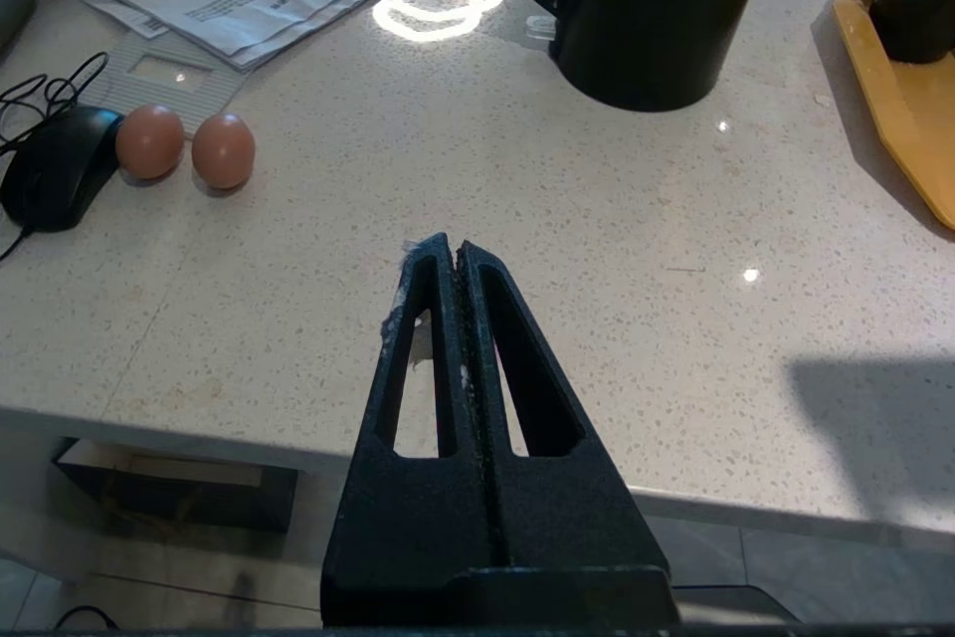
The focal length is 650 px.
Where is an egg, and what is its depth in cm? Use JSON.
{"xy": [222, 150], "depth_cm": 44.7}
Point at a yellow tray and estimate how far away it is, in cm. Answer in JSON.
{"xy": [952, 130], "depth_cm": 49.1}
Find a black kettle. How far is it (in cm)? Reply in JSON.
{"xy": [647, 3], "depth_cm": 45.1}
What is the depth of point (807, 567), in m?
1.095
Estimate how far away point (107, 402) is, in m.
0.382
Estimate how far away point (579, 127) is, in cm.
50.3
